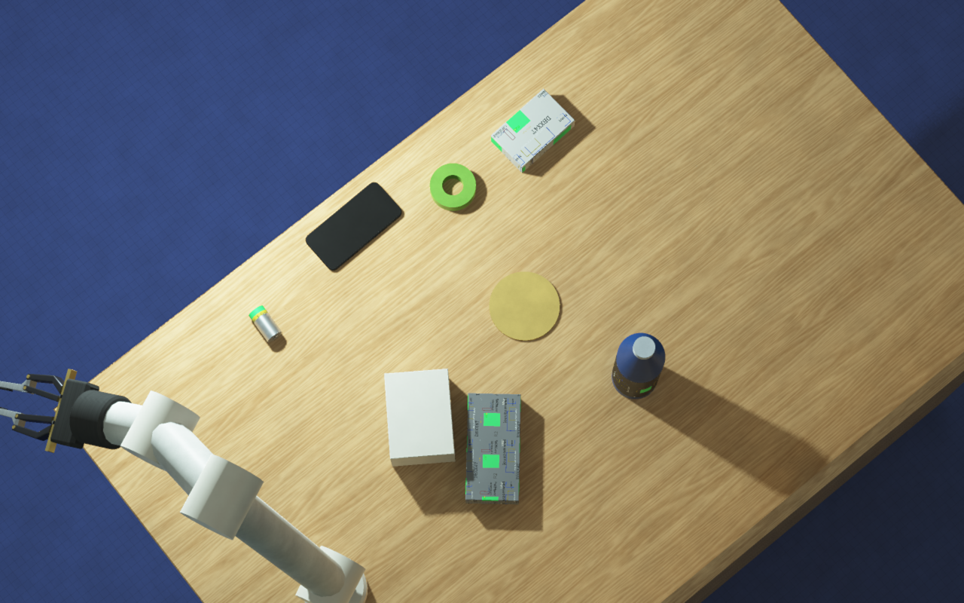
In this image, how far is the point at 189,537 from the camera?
302.4cm

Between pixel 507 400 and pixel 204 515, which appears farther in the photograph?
pixel 507 400

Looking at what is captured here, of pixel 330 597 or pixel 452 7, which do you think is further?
pixel 452 7

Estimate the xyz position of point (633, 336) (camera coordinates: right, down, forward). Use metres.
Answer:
(0.212, 0.049, 2.940)

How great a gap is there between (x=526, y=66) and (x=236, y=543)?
2.756ft

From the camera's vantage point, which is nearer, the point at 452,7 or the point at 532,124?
the point at 532,124

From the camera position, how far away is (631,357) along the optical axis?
291.2 centimetres

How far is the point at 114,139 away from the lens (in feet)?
13.173

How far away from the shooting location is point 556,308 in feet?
10.165

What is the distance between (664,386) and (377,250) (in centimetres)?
47.2

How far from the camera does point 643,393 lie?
9.942 ft

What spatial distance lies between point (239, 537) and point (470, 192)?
0.791 metres

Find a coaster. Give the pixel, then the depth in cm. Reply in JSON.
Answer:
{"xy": [524, 306], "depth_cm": 309.9}

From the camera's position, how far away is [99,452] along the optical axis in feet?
10.019

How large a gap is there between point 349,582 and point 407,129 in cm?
134.2

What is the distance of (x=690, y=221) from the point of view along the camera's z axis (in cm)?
313.4

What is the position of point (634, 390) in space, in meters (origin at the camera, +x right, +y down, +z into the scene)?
(0.219, 0.127, 3.005)

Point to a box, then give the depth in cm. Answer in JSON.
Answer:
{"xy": [419, 417], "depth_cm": 299.6}

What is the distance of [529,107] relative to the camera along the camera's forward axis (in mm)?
3147
